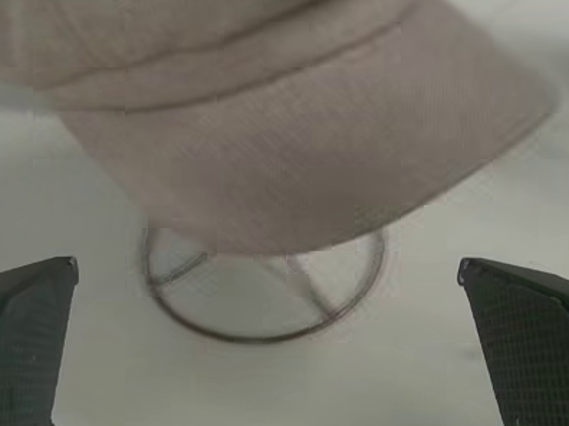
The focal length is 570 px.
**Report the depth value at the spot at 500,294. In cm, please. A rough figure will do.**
9

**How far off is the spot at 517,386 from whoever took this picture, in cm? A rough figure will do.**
9

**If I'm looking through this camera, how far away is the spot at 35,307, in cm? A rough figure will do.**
8

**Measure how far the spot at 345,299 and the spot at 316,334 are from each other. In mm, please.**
30

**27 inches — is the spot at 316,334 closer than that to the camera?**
Yes

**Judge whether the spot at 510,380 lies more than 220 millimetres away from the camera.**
No

